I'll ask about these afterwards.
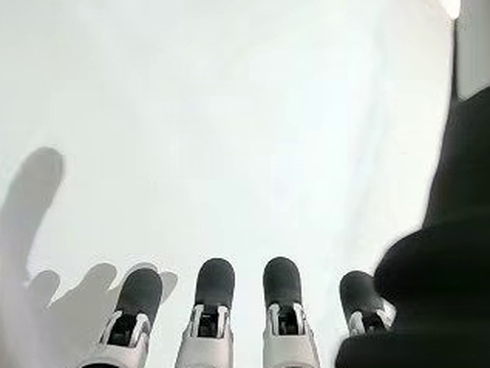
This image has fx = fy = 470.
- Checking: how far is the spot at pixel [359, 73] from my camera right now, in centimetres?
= 40.7
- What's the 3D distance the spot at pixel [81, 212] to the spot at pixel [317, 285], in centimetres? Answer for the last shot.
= 14.5
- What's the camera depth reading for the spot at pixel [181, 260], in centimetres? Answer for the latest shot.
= 24.9
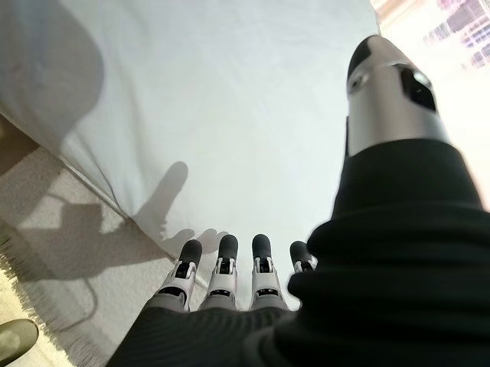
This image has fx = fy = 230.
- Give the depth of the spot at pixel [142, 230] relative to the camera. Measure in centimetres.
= 27.4
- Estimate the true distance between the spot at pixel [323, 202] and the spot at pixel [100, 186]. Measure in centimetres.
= 26.6
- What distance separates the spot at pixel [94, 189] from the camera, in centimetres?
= 27.7
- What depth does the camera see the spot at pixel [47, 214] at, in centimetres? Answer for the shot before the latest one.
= 23.0
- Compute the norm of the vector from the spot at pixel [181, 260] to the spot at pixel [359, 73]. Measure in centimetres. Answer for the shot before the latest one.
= 24.6
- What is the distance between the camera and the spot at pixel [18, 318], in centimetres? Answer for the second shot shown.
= 40.7
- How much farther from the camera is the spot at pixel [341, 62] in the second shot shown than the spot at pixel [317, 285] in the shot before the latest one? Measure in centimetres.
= 9.4
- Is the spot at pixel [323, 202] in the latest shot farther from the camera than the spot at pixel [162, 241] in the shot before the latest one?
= yes
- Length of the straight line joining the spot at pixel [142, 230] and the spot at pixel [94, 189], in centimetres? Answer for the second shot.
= 7.3
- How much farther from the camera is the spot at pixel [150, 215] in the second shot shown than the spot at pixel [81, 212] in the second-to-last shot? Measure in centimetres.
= 3.8
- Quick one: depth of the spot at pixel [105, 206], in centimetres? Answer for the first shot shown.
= 24.1
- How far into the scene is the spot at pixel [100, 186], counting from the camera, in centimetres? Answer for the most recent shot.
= 27.1
